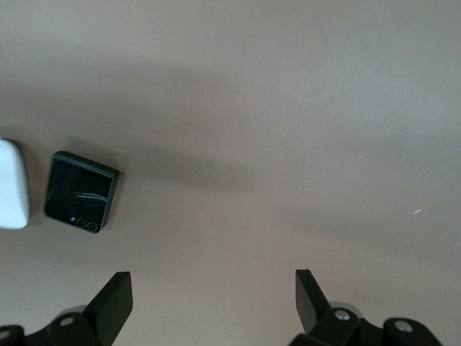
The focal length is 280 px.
Relative to the phone, is a leftward gripper move in the camera view a move toward or away from it?
toward

If this photo were printed mirror-reversed across a two-page spread, which page would the phone be on, left or right?
right

